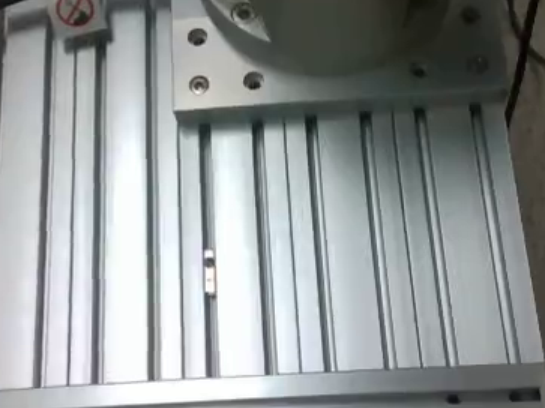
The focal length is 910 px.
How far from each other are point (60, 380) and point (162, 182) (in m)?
0.117

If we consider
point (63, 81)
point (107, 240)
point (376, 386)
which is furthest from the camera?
point (63, 81)

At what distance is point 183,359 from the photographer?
1.549 feet

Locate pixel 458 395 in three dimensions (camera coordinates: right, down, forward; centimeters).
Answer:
(9.1, 9.4, 46.2)

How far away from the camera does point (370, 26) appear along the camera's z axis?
0.454 meters

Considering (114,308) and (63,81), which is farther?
(63,81)

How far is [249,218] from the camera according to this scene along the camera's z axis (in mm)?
493

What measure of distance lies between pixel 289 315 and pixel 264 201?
6.4 centimetres

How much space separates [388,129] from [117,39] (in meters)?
0.166

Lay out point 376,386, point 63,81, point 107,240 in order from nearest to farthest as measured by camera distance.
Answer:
point 376,386 → point 107,240 → point 63,81

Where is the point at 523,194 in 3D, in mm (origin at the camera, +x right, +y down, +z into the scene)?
(352, -14, 1312)

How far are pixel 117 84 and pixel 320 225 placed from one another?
0.143m

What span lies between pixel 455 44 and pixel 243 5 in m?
0.120

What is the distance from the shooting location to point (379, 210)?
49.2 centimetres

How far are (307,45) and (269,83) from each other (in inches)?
1.40

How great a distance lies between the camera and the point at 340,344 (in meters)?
0.470

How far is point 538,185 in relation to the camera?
1315 mm

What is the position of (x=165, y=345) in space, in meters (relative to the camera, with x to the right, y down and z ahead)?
(-0.055, 0.073, 0.475)

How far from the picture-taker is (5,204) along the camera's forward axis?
505 mm

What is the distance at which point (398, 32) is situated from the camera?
0.473 meters

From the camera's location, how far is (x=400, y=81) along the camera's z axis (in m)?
0.494

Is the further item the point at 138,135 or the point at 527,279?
the point at 138,135

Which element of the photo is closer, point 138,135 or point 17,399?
point 17,399
